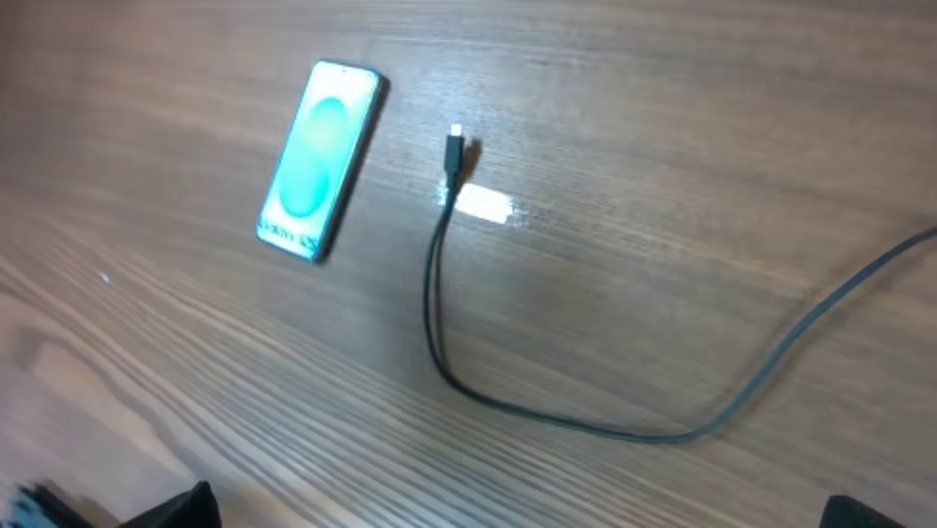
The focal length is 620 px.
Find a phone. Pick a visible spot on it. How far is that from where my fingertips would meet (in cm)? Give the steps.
Where the fingertips would meet: pixel (516, 525), depth ≈ 9.5 cm
Phone: pixel (308, 190), depth ≈ 45.3 cm
Forward = object depth - fingertip depth = 45.3 - 9.5 = 35.8 cm
Right of the fingertips ≈ -15.3 cm
Down from the fingertips ≈ -11.3 cm
Straight-line distance = √(forward² + right² + down²) = √(35.8² + (-15.3)² + (-11.3)²) = 40.5 cm
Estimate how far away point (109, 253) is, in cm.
55.8
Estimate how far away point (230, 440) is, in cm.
46.7
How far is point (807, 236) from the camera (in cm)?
31.4
